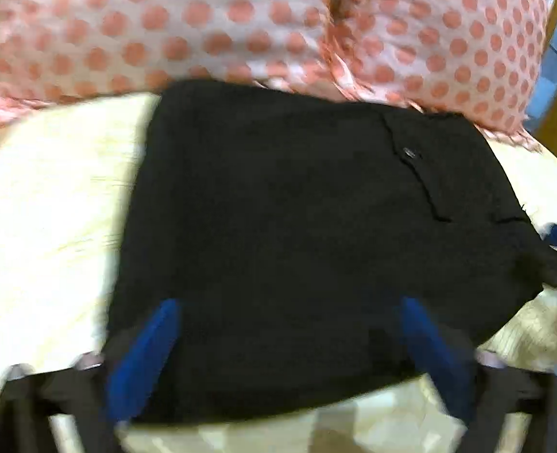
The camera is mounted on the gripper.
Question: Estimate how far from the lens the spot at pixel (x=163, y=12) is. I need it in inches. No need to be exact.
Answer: 9 inches.

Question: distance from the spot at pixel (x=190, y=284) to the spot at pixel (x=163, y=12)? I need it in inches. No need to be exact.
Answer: 11 inches.

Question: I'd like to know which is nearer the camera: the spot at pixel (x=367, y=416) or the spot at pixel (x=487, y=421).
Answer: The spot at pixel (x=487, y=421).

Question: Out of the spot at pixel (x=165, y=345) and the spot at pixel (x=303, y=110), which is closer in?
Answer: The spot at pixel (x=165, y=345).

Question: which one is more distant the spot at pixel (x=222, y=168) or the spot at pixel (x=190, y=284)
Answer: The spot at pixel (x=222, y=168).

